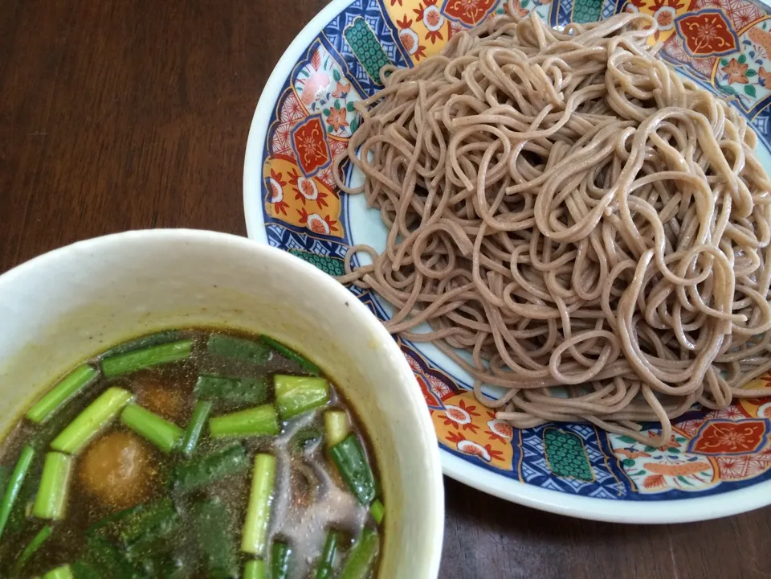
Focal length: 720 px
Prompt: What's the camera's distance to the chopped green onion at (x=259, y=506)?
[A] 16.2 in
[B] 8.4 in
Response: B

Prompt: How far away from the viewer does the surface at (x=352, y=429) sit?
[A] 8.8 in
[B] 18.7 in
Response: A

Prompt: From the camera's point of view, which is nearer: the surface at (x=56, y=363) or the surface at (x=643, y=247)?
[A] the surface at (x=56, y=363)
[B] the surface at (x=643, y=247)
Response: A

Prompt: From where this photo was taken, how far away is the surface at (x=356, y=314)?
[A] 4.6 in
[B] 1.5 in
[C] 8.1 in
[D] 2.6 in
Response: C

Prompt: distance from the chopped green onion at (x=259, y=506) to the surface at (x=56, y=363)?
[A] 1.1 in
[B] 1.8 in
[C] 3.1 in
Response: C

